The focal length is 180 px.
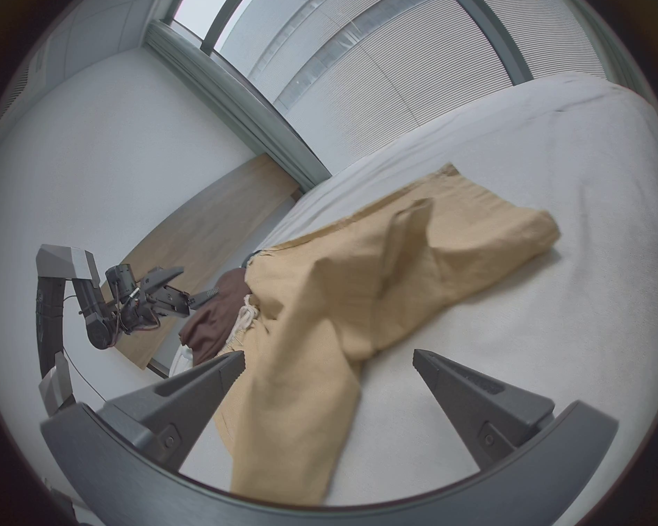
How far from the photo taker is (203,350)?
0.347 metres

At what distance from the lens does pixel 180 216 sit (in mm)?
777

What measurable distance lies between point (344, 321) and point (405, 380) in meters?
0.061

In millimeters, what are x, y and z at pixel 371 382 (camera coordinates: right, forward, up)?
(32, 117, -89)

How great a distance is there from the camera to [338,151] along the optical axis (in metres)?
1.117

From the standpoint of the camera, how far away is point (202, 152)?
0.954 meters

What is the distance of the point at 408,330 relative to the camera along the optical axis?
12.4 cm

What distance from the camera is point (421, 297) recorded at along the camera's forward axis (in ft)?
0.397

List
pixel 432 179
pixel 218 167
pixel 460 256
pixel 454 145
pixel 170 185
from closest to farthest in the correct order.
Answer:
pixel 460 256, pixel 432 179, pixel 454 145, pixel 170 185, pixel 218 167

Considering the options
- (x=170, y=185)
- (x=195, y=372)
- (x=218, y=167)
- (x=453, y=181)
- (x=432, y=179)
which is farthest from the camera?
(x=218, y=167)

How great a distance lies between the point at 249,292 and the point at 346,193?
0.412m

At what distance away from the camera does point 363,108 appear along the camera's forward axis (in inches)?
32.66

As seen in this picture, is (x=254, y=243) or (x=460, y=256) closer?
(x=460, y=256)

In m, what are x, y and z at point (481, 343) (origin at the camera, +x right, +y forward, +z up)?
(0.097, 0.087, -0.051)

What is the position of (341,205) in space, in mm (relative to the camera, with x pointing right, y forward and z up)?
(36, 483, 158)

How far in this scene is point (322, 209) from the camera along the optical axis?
0.597m

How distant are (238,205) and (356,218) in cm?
95.3

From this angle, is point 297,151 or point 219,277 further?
point 297,151

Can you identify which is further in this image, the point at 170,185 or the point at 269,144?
the point at 269,144

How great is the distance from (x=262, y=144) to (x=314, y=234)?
1.218 metres

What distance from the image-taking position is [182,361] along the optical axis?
483 millimetres

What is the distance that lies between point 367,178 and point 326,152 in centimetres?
83.5

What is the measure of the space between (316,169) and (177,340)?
4.520ft
